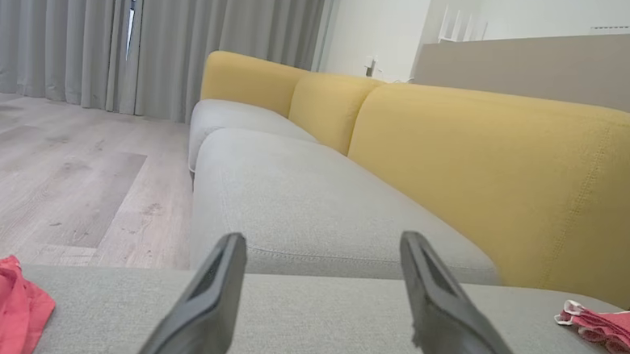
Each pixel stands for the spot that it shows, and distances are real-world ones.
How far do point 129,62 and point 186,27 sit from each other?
0.541 metres

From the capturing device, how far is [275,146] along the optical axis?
4.182 ft

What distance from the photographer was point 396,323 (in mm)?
375

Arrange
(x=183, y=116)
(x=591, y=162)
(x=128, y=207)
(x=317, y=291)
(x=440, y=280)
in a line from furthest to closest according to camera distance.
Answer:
(x=183, y=116) > (x=128, y=207) > (x=591, y=162) > (x=317, y=291) > (x=440, y=280)

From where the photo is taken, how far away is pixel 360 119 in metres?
1.686

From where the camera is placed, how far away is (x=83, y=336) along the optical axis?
27.4 cm

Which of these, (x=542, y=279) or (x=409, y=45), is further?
(x=409, y=45)

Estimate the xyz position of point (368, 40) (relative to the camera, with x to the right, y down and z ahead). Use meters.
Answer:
(0.333, -0.833, 2.506)

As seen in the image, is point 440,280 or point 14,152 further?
point 14,152

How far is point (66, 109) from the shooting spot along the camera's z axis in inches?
115.85

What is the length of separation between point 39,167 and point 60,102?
5.985 ft

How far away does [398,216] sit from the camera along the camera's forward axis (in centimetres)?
83.2

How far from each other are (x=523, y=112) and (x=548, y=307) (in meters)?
0.522

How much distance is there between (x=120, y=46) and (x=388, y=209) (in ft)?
10.226

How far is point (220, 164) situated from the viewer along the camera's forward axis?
1036 millimetres

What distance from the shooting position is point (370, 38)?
2488mm

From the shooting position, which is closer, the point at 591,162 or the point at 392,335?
the point at 392,335

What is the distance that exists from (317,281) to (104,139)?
2304mm

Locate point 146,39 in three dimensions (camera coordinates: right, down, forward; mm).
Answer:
(-1339, -1090, 3259)

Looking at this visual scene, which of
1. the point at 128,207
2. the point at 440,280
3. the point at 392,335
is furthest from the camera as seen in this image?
the point at 128,207

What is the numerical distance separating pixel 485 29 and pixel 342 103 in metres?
0.772

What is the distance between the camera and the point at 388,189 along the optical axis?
1.104 metres

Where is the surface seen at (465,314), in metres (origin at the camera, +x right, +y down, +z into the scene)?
(0.028, 0.026, 0.072)
